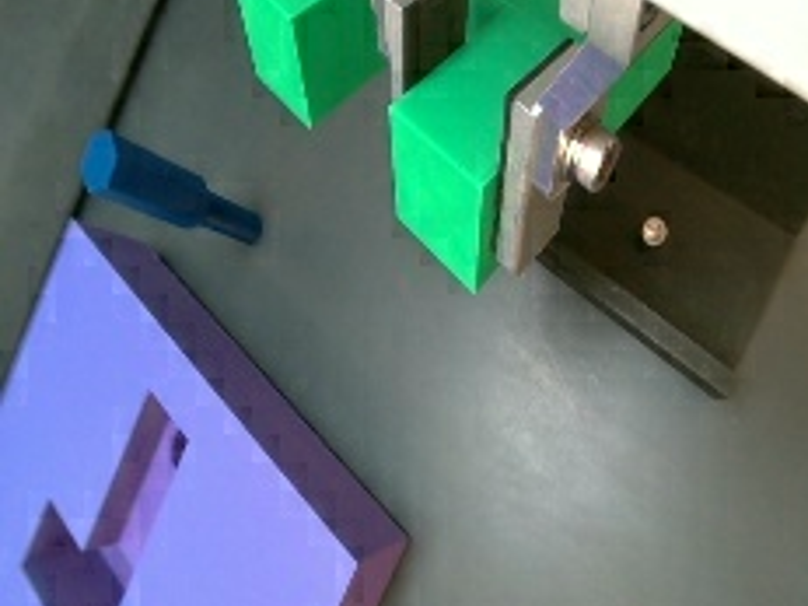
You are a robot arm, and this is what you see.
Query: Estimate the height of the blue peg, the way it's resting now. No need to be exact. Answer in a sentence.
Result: The blue peg stands 100mm high.
